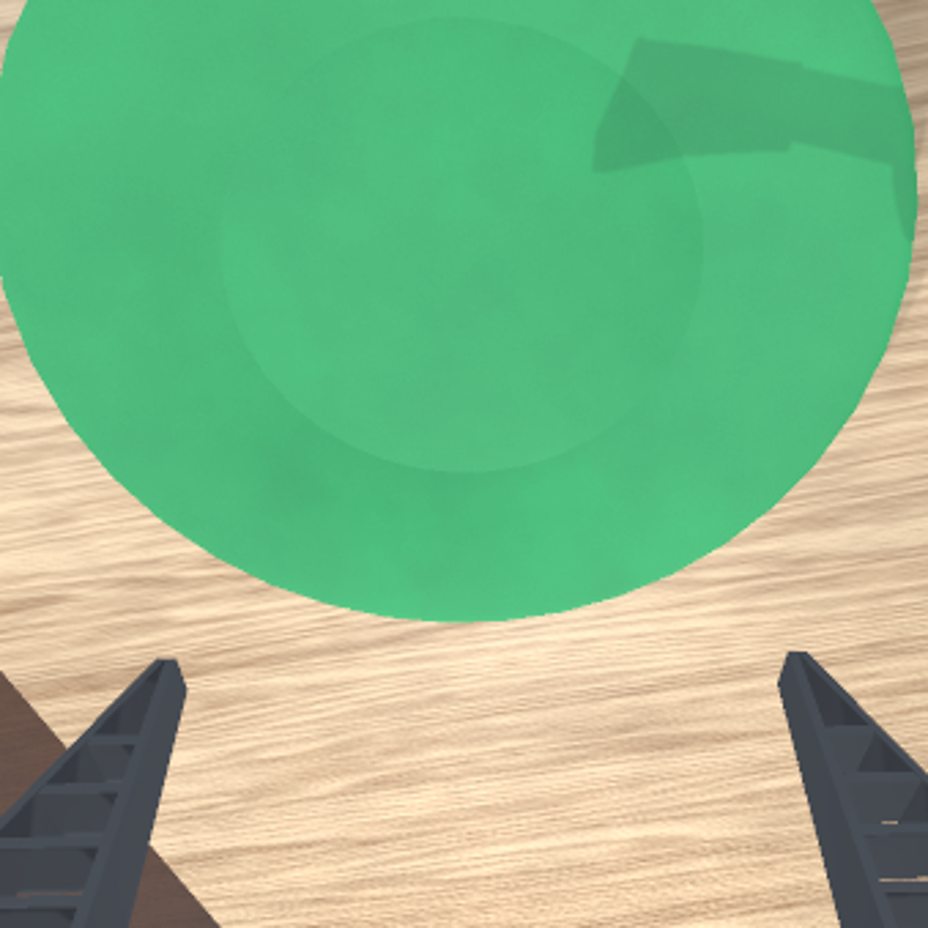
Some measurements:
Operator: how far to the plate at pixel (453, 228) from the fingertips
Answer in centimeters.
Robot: It measures 14.4 cm.
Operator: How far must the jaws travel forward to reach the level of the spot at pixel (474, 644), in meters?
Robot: Around 0.145 m forward.
